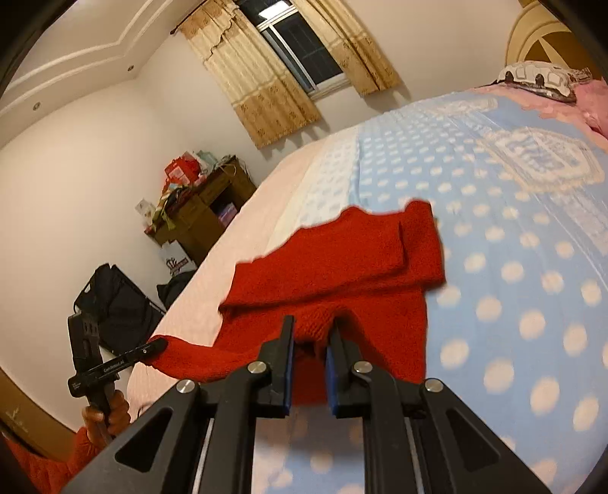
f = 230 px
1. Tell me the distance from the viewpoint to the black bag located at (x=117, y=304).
The black bag located at (x=117, y=304) is at a depth of 136.3 centimetres.
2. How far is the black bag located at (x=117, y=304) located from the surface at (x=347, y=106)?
Taking depth into account, the black bag located at (x=117, y=304) and the surface at (x=347, y=106) are 261.9 centimetres apart.
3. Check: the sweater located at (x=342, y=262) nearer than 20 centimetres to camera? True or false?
False.
